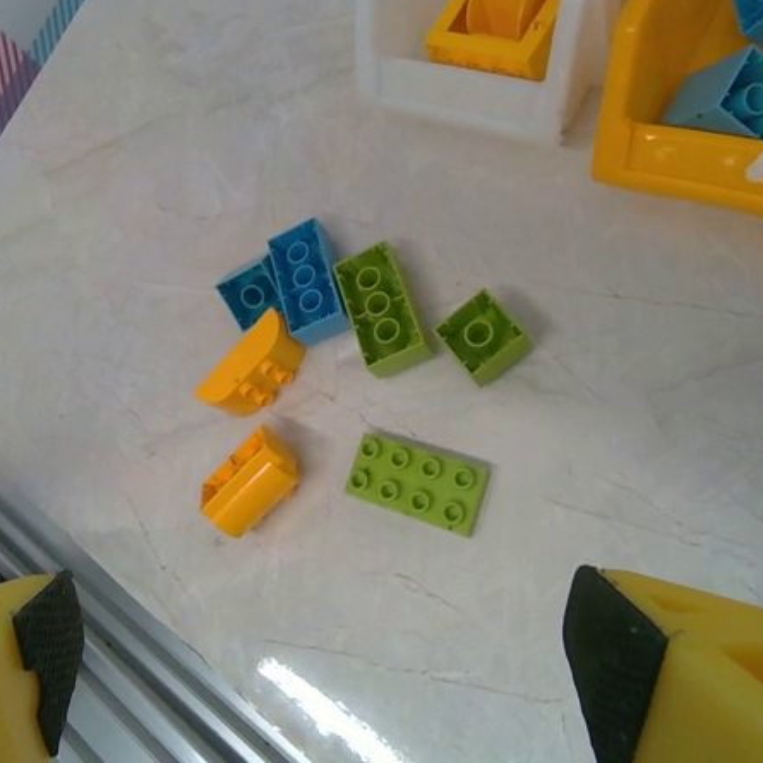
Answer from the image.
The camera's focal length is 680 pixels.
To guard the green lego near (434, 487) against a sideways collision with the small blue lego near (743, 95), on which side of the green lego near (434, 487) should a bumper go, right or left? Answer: right
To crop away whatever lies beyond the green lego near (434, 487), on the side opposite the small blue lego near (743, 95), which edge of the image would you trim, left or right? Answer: left
